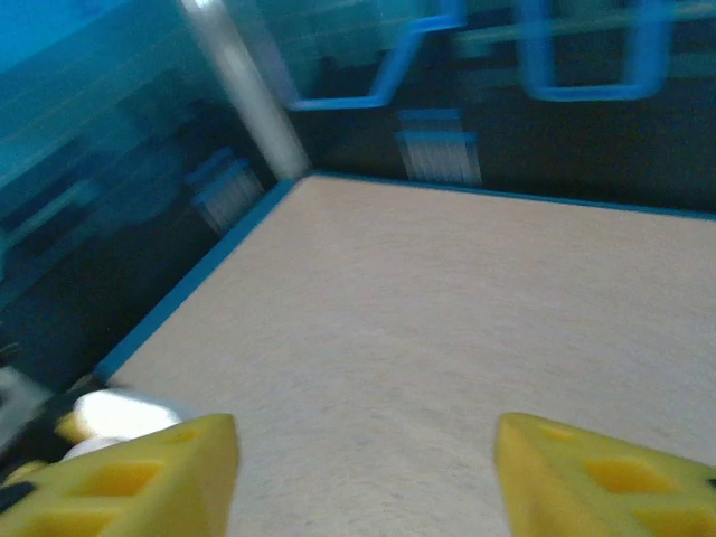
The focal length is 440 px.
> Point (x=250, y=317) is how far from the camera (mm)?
692 mm
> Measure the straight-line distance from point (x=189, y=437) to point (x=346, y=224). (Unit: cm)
70.1 cm
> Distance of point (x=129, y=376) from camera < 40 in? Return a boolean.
True
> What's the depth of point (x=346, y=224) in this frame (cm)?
77.0 cm
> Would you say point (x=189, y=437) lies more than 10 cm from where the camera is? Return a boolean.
False
